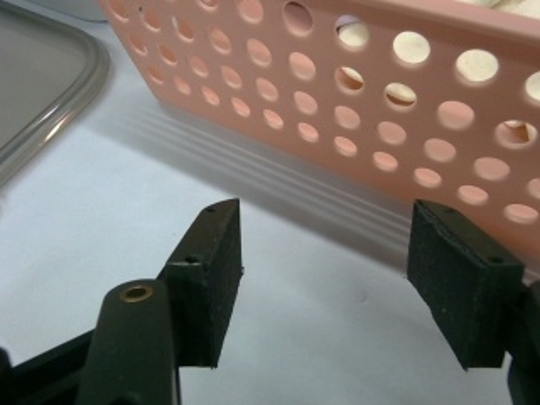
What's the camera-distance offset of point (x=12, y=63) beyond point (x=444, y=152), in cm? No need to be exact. By about 11 cm.
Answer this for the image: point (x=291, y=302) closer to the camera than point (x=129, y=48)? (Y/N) Y.
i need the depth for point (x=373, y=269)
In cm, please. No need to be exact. 13 cm or so.
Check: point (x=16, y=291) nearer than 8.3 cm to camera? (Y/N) N.
